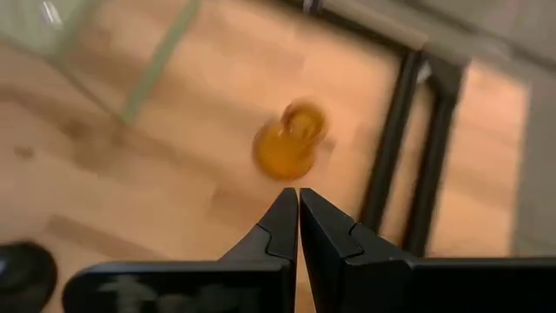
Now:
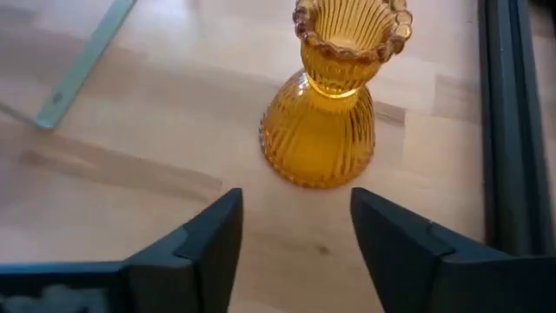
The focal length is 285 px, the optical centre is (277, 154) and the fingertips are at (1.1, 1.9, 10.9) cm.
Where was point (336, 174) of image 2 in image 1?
[291, 175]
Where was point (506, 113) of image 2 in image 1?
[385, 154]
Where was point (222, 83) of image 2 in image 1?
[235, 108]
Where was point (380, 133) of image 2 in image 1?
[319, 155]
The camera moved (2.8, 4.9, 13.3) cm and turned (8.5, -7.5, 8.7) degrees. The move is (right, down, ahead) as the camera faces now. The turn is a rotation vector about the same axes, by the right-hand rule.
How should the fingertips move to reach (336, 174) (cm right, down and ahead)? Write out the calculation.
Match in image 1: (291, 175)
Lens distortion: small
Without the rotation = (291, 175) rotated by (-8.5, 7.5, -8.7) degrees = (336, 214)
Shift in y = 214 - 174 = 40 px
Pixels from centre = 214 - 154 = 60 px
Depth = (focal length * move down - pixels from centre * move ahead) / shift = (285 * 4.9 - 60 * 13.3) / 40 = (1396.5 - 798) / 40 = 598.5 / 40 = 15.0 cm
Right of the camera = (x - centre x) * depth / focal length = (336 - 277) * 15.0 / 285 = 3.1 cm
Down from the camera = (y - centre y) * depth / focal length = (174 - 154) * 15.0 / 285 = 1.1 cm
From the fingertips = (right, down, depth) - fingertips = (3.1, 1.1, 15.0) - (1.1, 1.9, 10.9) = (2.0, -0.8, 4.1) cm
Between the fingers? no
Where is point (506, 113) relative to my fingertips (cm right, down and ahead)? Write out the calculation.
Match in image 1: (385, 154)
Lens distortion: small
Without the rotation = (385, 154) rotated by (-8.5, 7.5, -8.7) degrees = (433, 177)
Shift in x = 433 - 506 = -73 px
Pixels from centre = 433 - 277 = 156 px
Depth = (focal length * move right - pixels from centre * move ahead) / shift = (285 * 2.8 - 156 * 13.3) / (-73) = (798 - 2074.8) / (-73) = -1276.8 / (-73) = 17.5 cm
Right of the camera ~ 14.4 cm
Down from the camera ~ -2.5 cm
From the fingertips = (right, down, depth) - fingertips = (14.4, -2.5, 17.5) - (1.1, 1.9, 10.9) = (13.3, -4.4, 6.6) cm
Between the fingers? no
